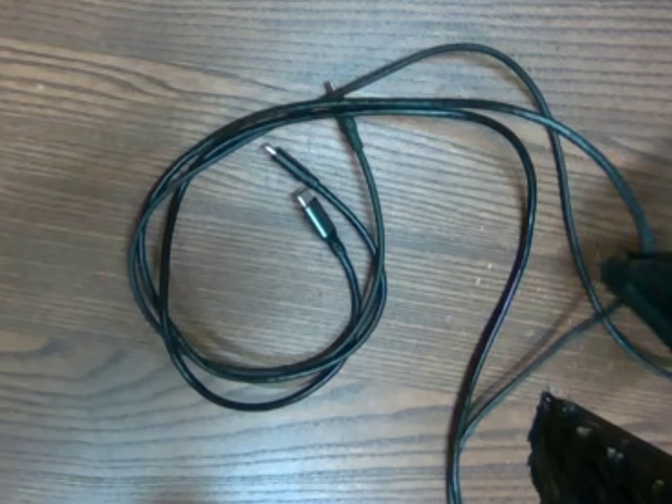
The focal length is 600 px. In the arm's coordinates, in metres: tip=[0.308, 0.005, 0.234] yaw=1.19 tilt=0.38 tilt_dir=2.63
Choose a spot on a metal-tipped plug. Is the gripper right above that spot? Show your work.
Metal-tipped plug: at (308, 202)
Where the gripper would land: (225, 242)
Offset right in the image ≈ 0.045 m
Offset up in the image ≈ 0.024 m
Image right, in the arm's axes = (cos(yaw), sin(yaw)) = (cos(1.19), sin(1.19)) = (0.372, 0.928)
Image up, in the arm's axes = (-sin(yaw), cos(yaw)) = (-0.928, 0.372)
Move = offset right · image right + offset up · image up = 0.045 · (0.372, 0.928) + 0.024 · (-0.928, 0.372) = (-0.006, 0.051) m
Target = tip + move = (0.308, 0.005) + (-0.006, 0.051) = (0.302, 0.056) m
Length of the move = √((-0.006)² + 0.051²) = 0.051 m
Lined up (within 0.02 m)? 0.051 ≥ 0.02, so no
